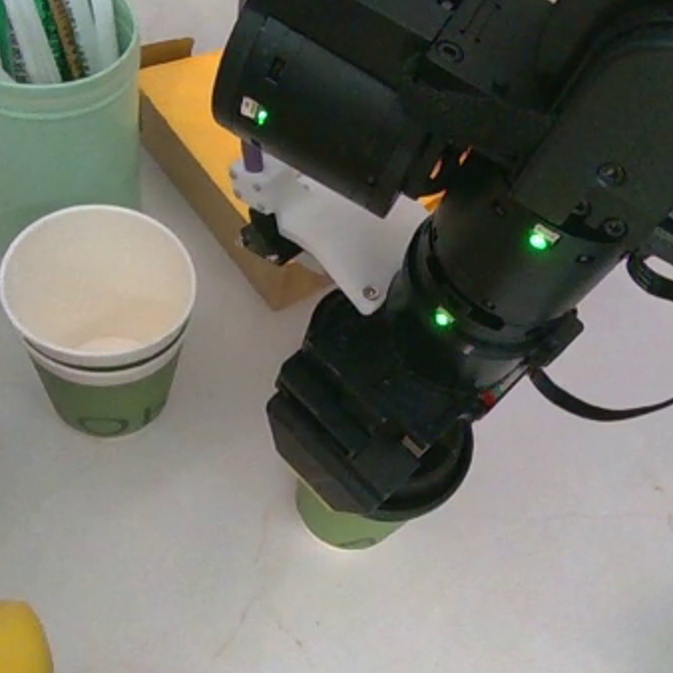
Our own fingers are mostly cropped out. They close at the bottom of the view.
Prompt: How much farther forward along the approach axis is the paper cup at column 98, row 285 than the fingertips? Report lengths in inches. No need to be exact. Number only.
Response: 13

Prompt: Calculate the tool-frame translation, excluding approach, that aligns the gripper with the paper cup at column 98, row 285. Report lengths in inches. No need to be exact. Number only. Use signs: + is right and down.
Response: [-7, 3]

